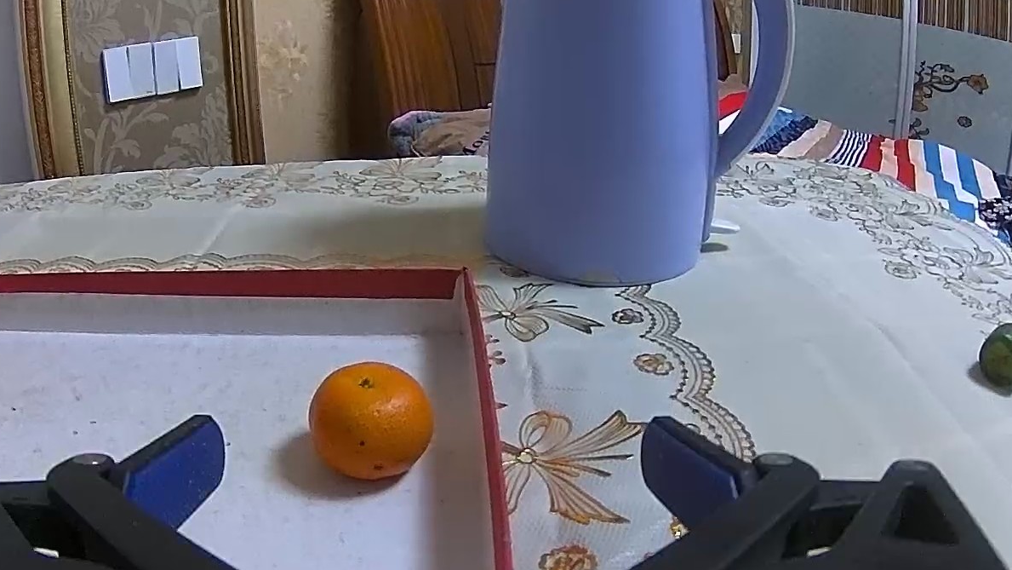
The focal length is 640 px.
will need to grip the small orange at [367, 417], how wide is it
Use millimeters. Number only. 43
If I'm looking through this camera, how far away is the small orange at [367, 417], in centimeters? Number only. 20.7
